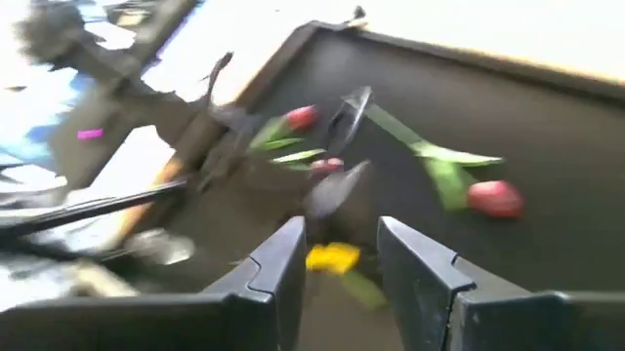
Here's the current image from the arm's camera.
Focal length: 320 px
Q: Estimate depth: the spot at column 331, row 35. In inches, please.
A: 28.1
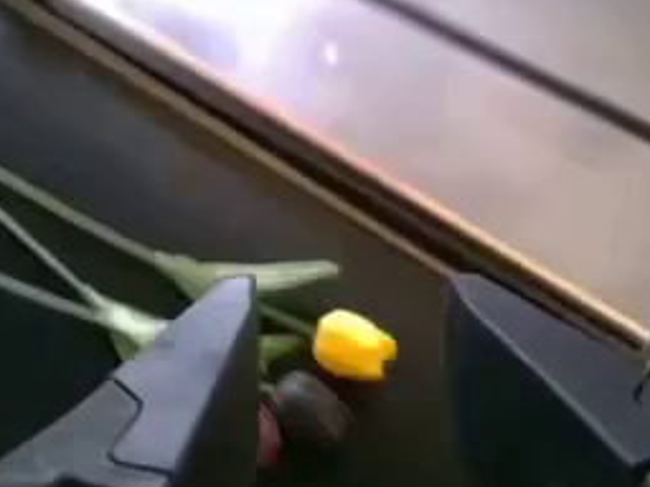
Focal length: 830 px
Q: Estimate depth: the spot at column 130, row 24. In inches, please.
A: 26.4
